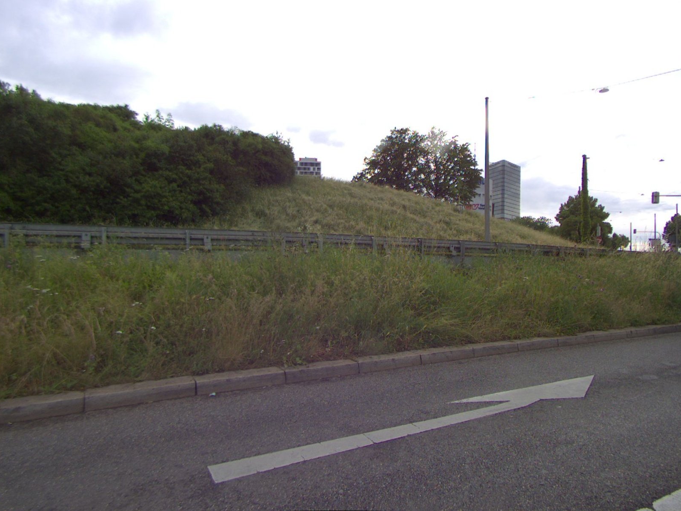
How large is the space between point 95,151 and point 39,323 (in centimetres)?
1979

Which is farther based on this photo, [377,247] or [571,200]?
[571,200]

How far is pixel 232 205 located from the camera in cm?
2635

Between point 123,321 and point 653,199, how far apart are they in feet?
144

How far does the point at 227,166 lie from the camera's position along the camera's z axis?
86.2 ft

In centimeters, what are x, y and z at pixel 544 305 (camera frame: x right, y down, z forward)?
(395, 94, 813)

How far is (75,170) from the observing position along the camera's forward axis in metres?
19.3

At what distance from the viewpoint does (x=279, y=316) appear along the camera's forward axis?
18.7 ft

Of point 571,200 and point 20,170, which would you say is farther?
point 571,200

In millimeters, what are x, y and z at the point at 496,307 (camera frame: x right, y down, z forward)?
(2742, 882, 7364)

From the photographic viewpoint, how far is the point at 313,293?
6333 millimetres

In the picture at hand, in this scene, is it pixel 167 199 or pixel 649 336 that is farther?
pixel 167 199

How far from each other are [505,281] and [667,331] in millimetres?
3336

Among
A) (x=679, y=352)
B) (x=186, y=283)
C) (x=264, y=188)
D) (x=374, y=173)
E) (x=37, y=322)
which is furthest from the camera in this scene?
(x=374, y=173)

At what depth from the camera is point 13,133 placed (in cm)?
1805

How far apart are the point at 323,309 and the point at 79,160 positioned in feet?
60.9

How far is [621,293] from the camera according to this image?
957 cm

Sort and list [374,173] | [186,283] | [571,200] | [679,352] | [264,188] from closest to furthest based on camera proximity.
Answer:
[186,283]
[679,352]
[264,188]
[374,173]
[571,200]

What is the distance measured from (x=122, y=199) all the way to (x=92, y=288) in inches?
641

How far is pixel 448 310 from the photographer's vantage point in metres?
7.01

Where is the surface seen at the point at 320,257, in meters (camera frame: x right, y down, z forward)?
(-0.38, 0.03, 7.88)

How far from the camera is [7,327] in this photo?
4346 mm

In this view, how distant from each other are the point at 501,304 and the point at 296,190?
25.2m
